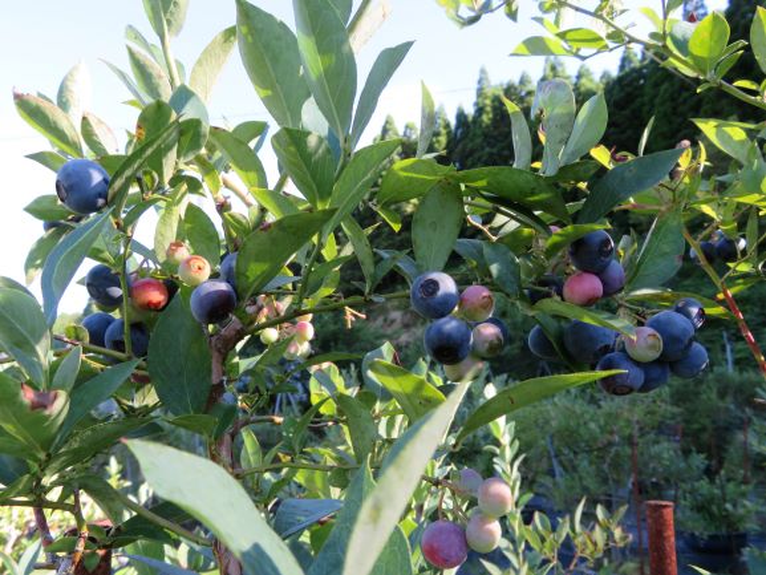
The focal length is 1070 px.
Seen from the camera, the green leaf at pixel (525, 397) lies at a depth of 27.5 cm.
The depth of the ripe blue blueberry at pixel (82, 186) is 32.2 cm.
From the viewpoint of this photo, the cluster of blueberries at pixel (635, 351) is 36.5 cm away.
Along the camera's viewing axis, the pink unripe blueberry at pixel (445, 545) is 36.6 cm out.
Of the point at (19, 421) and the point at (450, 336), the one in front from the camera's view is the point at (19, 421).
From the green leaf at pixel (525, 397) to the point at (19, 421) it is 13.1 cm.
